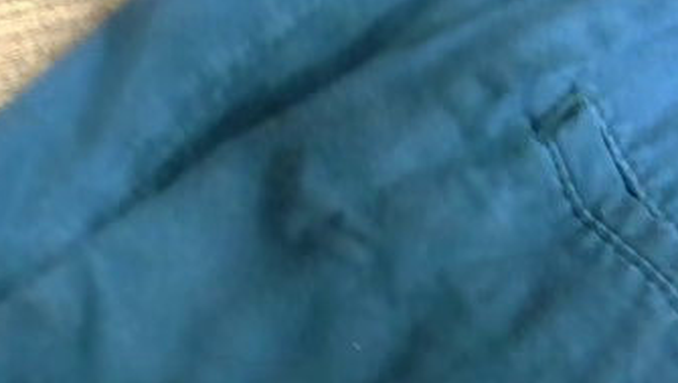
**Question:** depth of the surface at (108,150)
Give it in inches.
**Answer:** 4.2 in.

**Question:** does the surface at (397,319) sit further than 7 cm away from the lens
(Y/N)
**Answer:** Y.

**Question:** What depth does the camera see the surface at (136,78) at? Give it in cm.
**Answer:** 10.9 cm.

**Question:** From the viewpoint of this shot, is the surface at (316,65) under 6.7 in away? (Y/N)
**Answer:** Y.

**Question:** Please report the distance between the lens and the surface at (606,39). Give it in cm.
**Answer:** 15.5 cm.

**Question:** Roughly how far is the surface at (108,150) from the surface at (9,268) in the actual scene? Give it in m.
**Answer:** 0.025 m.

